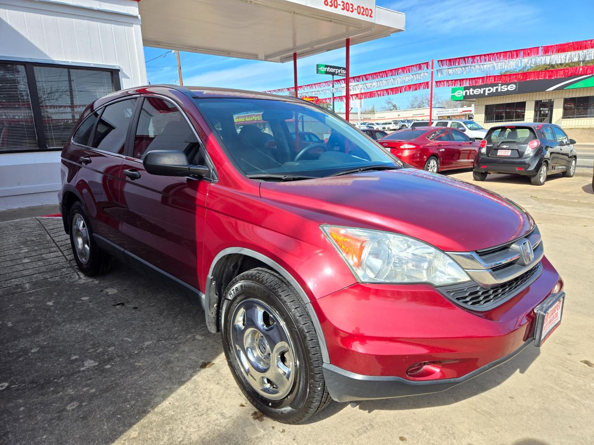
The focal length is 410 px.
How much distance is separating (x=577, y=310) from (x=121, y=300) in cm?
385

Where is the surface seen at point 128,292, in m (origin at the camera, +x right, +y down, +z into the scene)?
(-1.57, 0.65, 3.84)

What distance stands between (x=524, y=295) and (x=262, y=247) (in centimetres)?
132

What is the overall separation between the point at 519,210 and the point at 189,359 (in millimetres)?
2295

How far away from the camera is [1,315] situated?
3.42m

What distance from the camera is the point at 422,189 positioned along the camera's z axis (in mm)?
2373

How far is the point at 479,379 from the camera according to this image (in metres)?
2.52

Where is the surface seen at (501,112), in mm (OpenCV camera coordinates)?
(19637, -10580, 39625)

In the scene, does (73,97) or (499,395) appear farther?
(73,97)

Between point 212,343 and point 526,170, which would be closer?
point 212,343

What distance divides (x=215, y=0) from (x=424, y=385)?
860 centimetres

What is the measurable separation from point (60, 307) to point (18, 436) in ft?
5.40

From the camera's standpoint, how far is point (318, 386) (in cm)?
185

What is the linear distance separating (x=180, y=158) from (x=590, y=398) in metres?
2.70

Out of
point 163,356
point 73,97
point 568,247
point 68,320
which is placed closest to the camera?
point 163,356

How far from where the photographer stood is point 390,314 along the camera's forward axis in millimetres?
1695

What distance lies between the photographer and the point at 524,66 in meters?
28.3

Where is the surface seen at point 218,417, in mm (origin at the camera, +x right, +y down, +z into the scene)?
(-421, 1040, 2205)

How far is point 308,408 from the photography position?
1929mm

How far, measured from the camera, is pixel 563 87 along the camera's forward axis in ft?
112

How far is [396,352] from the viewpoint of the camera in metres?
1.68

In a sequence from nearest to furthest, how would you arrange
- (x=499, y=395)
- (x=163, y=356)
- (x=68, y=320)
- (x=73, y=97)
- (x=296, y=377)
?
(x=296, y=377), (x=499, y=395), (x=163, y=356), (x=68, y=320), (x=73, y=97)

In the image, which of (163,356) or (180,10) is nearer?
(163,356)
